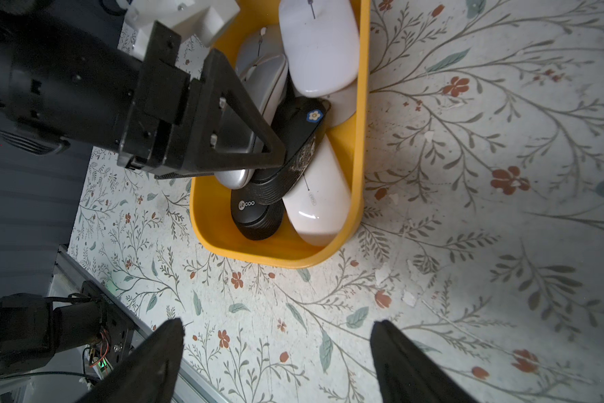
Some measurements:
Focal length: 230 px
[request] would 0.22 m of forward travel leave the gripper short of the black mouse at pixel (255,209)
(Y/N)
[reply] N.
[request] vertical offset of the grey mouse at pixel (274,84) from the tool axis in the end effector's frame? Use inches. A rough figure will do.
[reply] 3 in up.
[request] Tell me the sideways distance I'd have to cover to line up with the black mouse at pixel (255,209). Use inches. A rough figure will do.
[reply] 1 in to the left.
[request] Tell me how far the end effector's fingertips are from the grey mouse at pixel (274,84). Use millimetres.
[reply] 163 mm.
